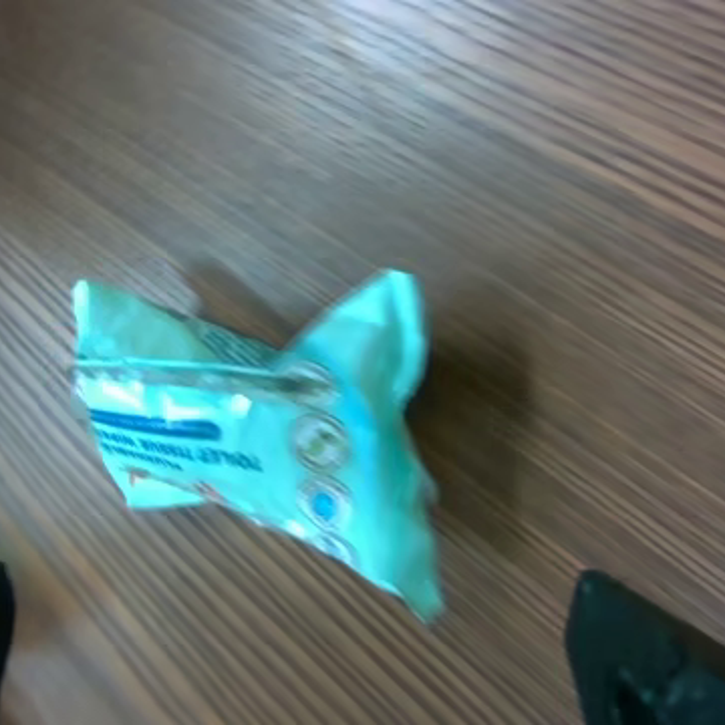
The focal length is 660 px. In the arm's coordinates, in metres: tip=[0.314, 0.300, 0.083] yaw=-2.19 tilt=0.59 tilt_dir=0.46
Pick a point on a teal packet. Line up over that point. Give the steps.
Teal packet: pixel (244, 425)
Spot straight below the gripper: (433, 474)
Error right in the picture: about -0.043 m
Error up in the picture: about 0.009 m
Picture right, in the arm's axes = (cos(yaw), sin(yaw)) = (cos(-2.19), sin(-2.19)) = (-0.580, -0.814)
Picture up, in the arm's axes = (-sin(yaw), cos(yaw)) = (0.814, -0.580)
Move = error right * picture right + error up * picture up = -0.043 * (-0.580, -0.814) + 0.009 * (0.814, -0.580) = (0.032, 0.030) m
Target = tip + move = (0.314, 0.300) + (0.032, 0.030) = (0.346, 0.330) m
Distance to move = sqrt(0.032^2 + 0.030^2) = 0.044 m
Lined up to begin with (within 0.02 m)? 0.044 >= 0.02, so no
